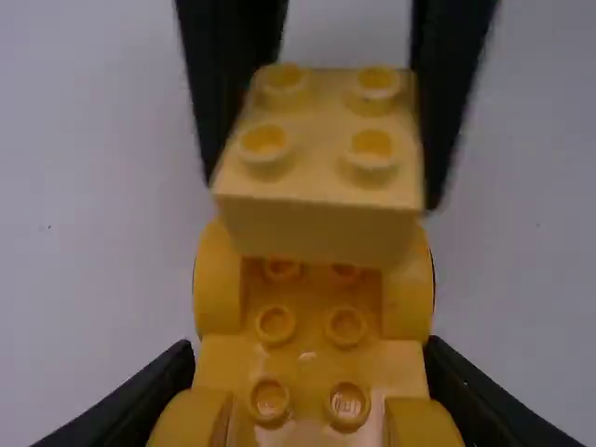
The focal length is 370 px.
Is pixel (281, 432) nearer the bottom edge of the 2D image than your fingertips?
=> Yes.
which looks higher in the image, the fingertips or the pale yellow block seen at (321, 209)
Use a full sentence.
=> In the image, the pale yellow block seen at (321, 209) appears higher than the fingertips.
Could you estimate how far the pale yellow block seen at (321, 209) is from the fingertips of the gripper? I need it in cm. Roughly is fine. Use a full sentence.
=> The separation between the fingertips and the pale yellow block seen at (321, 209) measures 5 cm.
